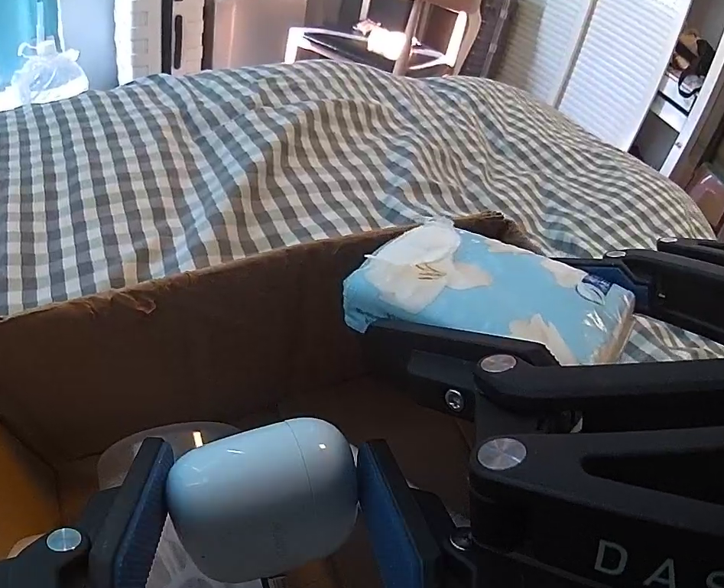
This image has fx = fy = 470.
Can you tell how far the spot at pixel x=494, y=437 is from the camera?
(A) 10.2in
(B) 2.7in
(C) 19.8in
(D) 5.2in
(B)
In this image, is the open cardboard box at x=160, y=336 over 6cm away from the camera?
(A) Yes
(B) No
(A)
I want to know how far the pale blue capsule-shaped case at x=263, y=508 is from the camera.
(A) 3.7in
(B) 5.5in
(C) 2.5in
(A)
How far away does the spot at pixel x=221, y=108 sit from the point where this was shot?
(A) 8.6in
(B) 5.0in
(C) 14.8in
(C)
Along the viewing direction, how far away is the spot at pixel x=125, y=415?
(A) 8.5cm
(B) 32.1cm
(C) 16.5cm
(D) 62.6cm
(C)
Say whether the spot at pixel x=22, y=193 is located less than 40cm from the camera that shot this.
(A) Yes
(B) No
(A)
